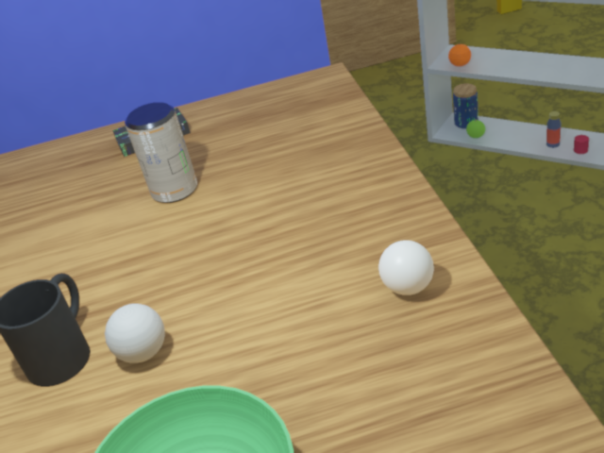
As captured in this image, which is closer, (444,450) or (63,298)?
(444,450)

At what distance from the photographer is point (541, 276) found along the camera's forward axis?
1940mm

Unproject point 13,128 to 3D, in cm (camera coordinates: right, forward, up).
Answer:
(-52.2, 133.5, 17.7)

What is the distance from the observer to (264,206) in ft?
3.124

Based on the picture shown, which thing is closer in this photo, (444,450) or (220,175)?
(444,450)

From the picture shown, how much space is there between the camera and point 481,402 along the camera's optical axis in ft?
2.157

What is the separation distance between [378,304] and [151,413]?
0.261 metres

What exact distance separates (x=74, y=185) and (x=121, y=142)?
0.097 metres

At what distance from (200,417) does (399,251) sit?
0.256 meters

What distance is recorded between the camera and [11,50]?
125.5 centimetres

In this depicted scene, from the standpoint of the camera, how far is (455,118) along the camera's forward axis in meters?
2.531

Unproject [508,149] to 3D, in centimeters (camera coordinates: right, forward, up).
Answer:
(66.9, 239.2, 25.0)

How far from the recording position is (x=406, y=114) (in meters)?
2.707

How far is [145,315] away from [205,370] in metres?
0.082

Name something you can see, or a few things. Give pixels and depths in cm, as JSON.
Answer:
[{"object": "mug", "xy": [46, 338], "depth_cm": 72.9}, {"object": "ball", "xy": [406, 267], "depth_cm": 74.4}, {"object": "can", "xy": [161, 152], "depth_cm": 94.3}]

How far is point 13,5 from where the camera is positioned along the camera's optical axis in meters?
1.215

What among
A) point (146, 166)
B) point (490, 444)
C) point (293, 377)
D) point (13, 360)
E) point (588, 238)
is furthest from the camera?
point (588, 238)

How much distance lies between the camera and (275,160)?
40.72 inches
